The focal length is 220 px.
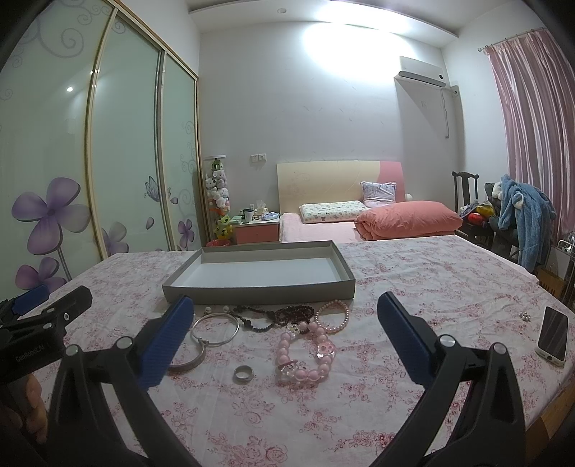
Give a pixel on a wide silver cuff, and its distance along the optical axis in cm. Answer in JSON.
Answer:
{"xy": [187, 363], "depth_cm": 20.7}

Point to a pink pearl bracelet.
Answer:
[332,317]

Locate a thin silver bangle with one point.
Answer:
(215, 330)

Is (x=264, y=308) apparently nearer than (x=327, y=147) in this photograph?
Yes

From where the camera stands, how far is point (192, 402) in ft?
0.516

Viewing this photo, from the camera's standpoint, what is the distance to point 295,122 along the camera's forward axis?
222.9cm

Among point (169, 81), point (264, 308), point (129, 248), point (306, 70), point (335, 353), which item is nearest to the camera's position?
point (335, 353)

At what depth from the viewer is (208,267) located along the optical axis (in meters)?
0.493

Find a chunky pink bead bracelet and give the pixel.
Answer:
[305,357]

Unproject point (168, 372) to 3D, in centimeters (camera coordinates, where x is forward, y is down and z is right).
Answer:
(19.2, 16.0, -13.7)

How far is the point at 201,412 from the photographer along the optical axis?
0.147 metres

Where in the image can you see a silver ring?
(243,373)

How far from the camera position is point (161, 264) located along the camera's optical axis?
0.525 m

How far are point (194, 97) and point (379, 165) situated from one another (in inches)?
89.92

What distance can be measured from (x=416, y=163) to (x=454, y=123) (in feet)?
3.393

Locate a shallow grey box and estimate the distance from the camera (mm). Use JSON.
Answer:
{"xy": [258, 292], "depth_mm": 327}

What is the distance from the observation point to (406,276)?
1.239 ft

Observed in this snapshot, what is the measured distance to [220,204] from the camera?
2.241 m

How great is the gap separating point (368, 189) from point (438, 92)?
6.418 feet

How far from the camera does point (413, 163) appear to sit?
2.325 meters

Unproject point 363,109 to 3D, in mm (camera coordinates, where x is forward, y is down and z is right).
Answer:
(2176, -1465, 895)

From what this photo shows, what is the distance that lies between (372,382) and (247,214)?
2.180m

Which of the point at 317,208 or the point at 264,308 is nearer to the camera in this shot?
the point at 264,308
